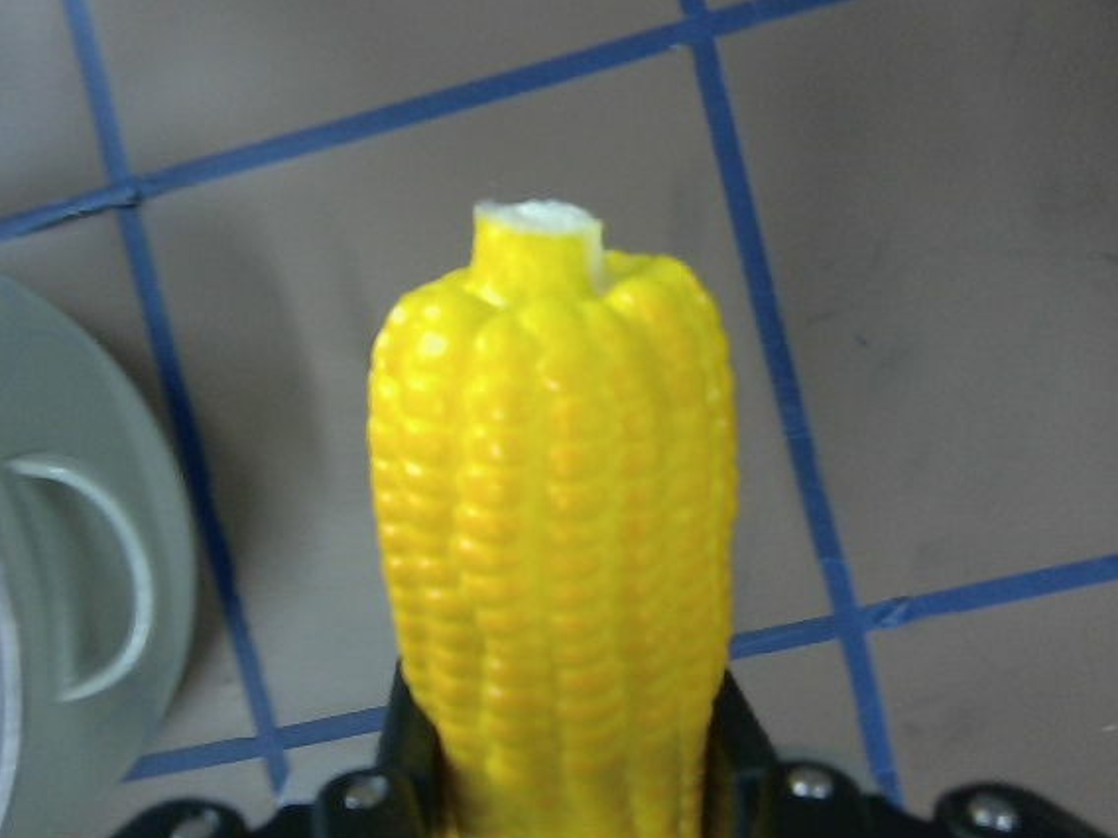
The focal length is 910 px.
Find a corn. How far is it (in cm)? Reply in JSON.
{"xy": [556, 473], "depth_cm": 9.4}
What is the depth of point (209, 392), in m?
0.38
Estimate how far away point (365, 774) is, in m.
0.12
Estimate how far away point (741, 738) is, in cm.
12.6
